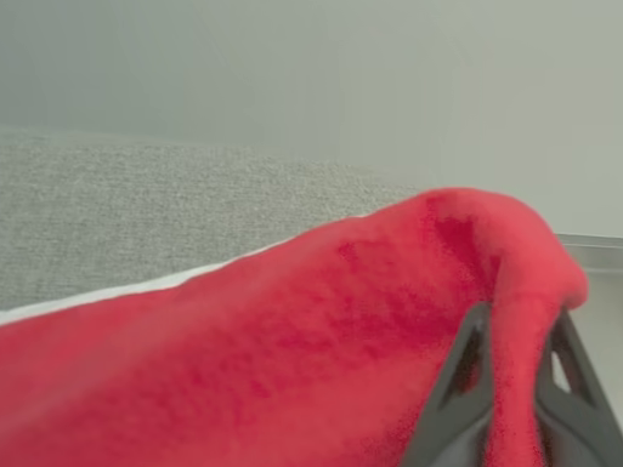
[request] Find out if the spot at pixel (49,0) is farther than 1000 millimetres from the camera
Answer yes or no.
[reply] no
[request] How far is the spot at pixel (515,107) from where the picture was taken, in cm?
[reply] 62.1 centimetres
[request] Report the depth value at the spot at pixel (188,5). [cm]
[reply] 55.2 centimetres
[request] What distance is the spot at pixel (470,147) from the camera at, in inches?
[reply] 25.8 inches
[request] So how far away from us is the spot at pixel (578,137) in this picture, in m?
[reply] 0.651 metres
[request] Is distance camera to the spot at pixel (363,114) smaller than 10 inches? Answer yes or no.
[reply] no
